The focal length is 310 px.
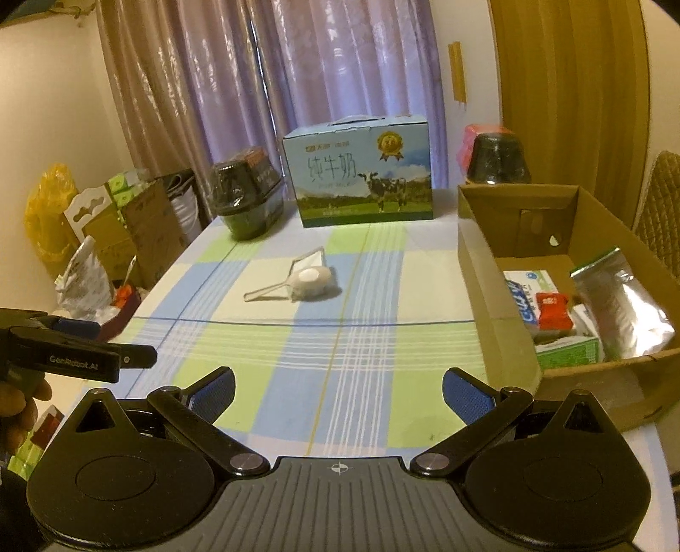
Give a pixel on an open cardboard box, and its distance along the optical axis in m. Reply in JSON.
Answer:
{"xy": [493, 289], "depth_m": 0.272}

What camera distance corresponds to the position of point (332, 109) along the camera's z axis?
1.36m

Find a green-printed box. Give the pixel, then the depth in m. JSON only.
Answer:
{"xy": [570, 350], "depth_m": 0.251}

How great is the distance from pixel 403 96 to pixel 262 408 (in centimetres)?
141.1

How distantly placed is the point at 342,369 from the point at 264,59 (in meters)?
1.47

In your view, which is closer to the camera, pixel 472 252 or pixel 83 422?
pixel 83 422

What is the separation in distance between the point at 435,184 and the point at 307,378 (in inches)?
54.39

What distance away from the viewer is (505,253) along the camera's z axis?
0.47 meters

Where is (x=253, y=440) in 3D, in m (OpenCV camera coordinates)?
(-0.091, 0.157, 0.306)

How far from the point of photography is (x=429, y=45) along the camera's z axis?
3.454 ft

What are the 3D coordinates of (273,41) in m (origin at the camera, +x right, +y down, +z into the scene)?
(-0.307, -1.192, 1.137)

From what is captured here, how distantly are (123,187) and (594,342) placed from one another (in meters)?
1.69

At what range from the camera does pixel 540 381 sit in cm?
16.6

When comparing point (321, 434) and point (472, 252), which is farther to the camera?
point (472, 252)

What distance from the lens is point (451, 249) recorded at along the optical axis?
51.8 cm

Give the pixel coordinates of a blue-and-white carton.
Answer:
(520, 297)

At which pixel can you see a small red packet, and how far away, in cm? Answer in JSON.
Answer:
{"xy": [553, 311], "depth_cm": 30.6}

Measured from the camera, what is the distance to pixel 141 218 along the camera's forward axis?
1.12m

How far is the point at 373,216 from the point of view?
0.63m

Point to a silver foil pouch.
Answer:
(616, 306)

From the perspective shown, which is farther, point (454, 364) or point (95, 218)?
point (95, 218)

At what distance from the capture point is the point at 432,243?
0.54m
